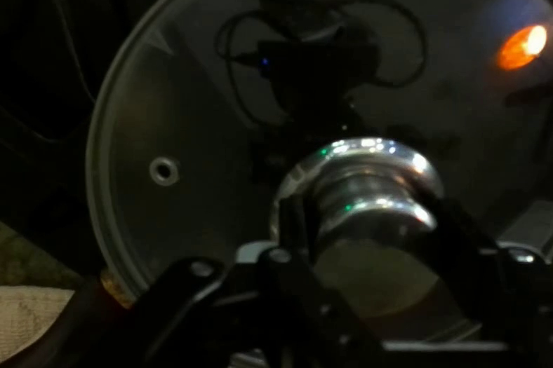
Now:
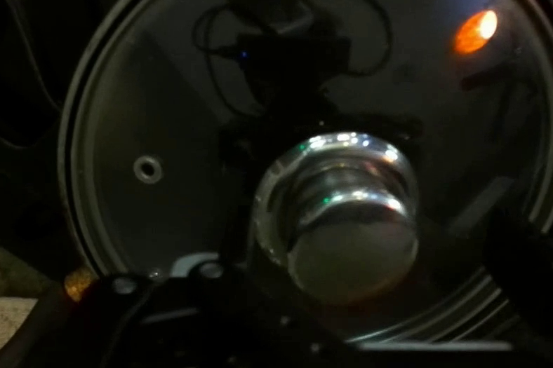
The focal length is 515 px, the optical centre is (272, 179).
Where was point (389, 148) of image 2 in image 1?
[416, 156]
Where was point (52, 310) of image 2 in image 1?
[88, 301]
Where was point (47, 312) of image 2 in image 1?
[84, 303]
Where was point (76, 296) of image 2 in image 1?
[111, 290]
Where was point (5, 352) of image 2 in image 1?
[43, 338]
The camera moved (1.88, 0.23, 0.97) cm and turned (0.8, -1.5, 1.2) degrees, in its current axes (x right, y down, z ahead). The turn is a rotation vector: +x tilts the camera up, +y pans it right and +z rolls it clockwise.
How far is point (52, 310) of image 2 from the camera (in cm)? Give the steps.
Match in image 1: (88, 301)
Lens distortion: small
Corrected for the turn = (88, 301) rotated by (-0.8, 1.5, -1.2) degrees = (105, 311)
Shift in x = 105 − 52 = 53 px
Pixels from centre = 105 − 272 = -167 px
Depth = (focal length × move right − pixels from centre × move ahead) ÷ shift = (515 × 1.88 − (-167) × 0.97) ÷ 53 = (968.2 − (-161.99)) ÷ 53 = 1130.19 ÷ 53 = 21.3 cm
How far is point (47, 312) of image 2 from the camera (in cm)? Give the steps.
Match in image 1: (84, 303)
Lens distortion: small
Corrected for the turn = (84, 303) rotated by (-0.8, 1.5, -1.2) degrees = (101, 313)
Shift in x = 101 − 47 = 54 px
Pixels from centre = 101 − 272 = -171 px
Depth = (focal length × move right − pixels from centre × move ahead) ÷ shift = (515 × 1.88 − (-171) × 0.97) ÷ 54 = (968.2 − (-165.87)) ÷ 54 = 1134.07 ÷ 54 = 21.0 cm
